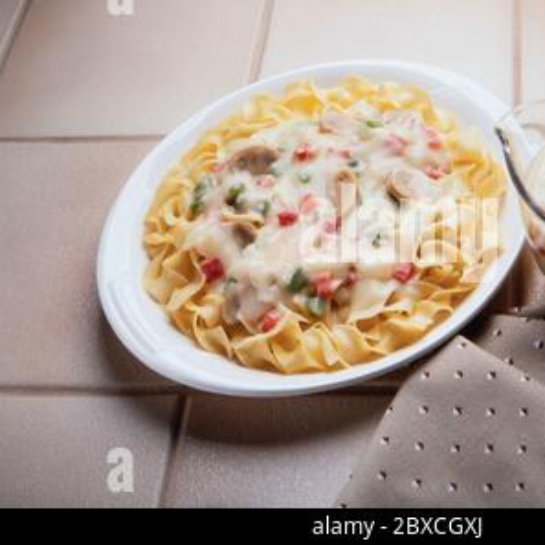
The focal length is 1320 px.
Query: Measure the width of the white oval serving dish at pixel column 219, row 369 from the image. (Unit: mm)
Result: 188 mm
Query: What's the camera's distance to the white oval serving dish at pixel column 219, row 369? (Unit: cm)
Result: 76.7 cm
